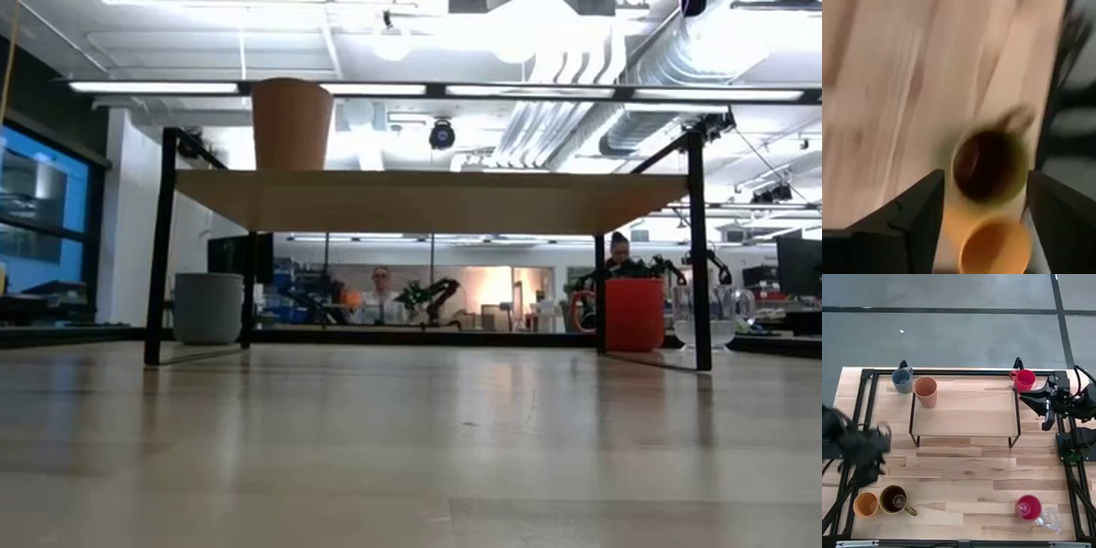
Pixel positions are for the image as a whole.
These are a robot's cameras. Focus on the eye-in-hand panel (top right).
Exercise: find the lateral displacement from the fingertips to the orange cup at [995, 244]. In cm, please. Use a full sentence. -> Seen from the wrist camera, the orange cup at [995, 244] is offset from the fingertips by 2.3 cm to the right.
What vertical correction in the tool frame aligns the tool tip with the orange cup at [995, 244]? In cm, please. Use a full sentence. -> Relative to where the jaws point in the wrist view, the orange cup at [995, 244] is 16.6 cm down.
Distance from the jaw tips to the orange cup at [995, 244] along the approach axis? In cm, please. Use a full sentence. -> The along-axis distance from the fingertips to the orange cup at [995, 244] works out to 14.1 cm.
